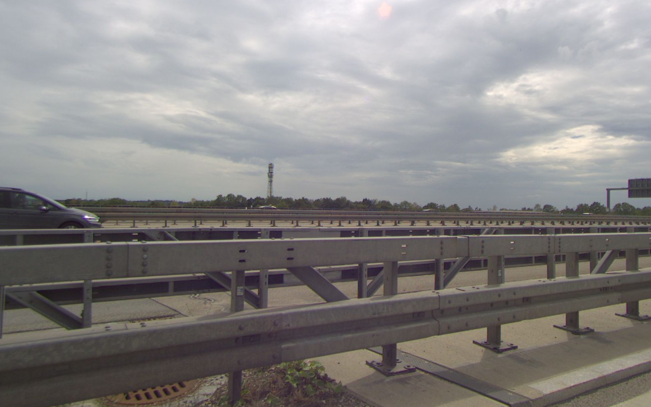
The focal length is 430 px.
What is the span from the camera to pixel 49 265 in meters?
8.75

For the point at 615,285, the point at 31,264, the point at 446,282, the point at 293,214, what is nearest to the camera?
the point at 615,285

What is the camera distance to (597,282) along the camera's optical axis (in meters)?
4.47

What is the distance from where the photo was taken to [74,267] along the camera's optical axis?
8551 mm

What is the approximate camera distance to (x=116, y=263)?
9.31m

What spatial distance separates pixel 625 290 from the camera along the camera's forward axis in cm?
471

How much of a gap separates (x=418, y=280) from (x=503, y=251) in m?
4.49

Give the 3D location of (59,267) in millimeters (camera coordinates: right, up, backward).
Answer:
(-5217, -1215, -8537)

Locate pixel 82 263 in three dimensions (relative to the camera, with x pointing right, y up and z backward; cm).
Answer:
(-514, -120, -917)

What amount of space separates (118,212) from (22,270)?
433 inches

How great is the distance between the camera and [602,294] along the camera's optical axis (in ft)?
14.6

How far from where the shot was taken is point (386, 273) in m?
5.73

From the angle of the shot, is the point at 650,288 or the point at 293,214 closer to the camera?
the point at 650,288

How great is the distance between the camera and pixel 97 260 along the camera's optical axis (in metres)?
9.41

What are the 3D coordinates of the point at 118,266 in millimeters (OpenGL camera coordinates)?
(-4286, -1245, -8973)

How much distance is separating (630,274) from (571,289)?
1132 millimetres

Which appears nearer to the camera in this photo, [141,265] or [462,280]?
[462,280]

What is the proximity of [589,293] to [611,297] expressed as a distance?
44cm

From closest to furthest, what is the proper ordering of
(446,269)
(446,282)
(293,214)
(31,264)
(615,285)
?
(615,285) → (446,269) → (446,282) → (31,264) → (293,214)

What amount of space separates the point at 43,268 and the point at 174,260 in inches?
98.9

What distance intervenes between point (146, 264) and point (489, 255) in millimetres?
7563

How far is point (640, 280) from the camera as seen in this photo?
5000mm
